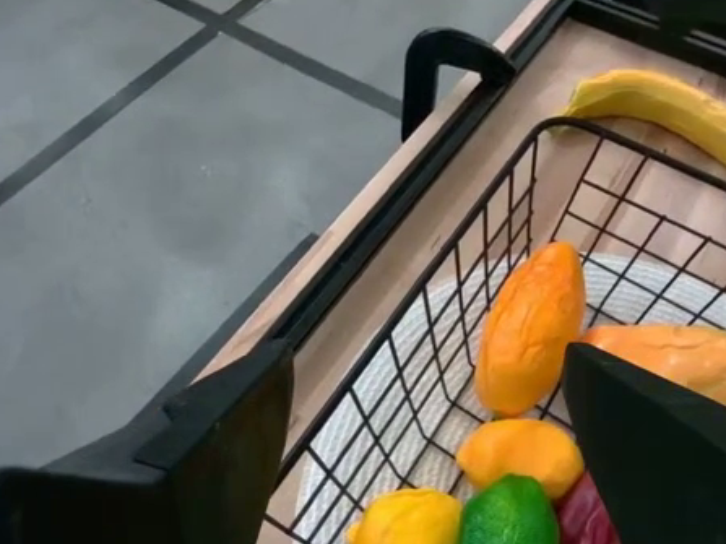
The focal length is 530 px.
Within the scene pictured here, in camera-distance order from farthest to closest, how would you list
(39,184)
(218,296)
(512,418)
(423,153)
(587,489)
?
(39,184) → (218,296) → (423,153) → (512,418) → (587,489)

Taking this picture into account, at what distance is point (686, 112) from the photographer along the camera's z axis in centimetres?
41.5

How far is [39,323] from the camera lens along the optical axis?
1313 mm

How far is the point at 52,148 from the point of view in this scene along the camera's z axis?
1.592 m

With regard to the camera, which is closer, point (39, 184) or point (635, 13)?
point (635, 13)

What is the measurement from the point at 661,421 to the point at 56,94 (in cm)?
200.5

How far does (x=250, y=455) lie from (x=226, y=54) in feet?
6.221

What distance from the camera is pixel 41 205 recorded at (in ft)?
4.892

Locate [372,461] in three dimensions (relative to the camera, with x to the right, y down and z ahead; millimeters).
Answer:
(6, 113, 312)

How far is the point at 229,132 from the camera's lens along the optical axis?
159.8cm

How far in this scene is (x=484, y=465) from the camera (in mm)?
276

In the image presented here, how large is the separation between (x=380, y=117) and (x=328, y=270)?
52.14 inches

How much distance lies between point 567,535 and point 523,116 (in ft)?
1.099

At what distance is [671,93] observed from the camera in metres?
0.418

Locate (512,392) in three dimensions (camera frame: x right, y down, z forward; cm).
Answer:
(8.5, 6.8, 29.2)

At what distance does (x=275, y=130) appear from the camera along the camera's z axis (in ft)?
5.220

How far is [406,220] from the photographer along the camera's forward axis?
403mm

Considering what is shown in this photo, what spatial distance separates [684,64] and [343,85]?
1.312 metres

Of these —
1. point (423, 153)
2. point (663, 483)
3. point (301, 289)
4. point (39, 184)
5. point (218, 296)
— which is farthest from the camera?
point (39, 184)

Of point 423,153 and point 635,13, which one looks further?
point 635,13

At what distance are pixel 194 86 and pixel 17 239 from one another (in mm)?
683

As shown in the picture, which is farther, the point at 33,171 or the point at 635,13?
the point at 33,171

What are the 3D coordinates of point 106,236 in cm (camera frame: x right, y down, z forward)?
(-67.8, -9.5, 142.8)
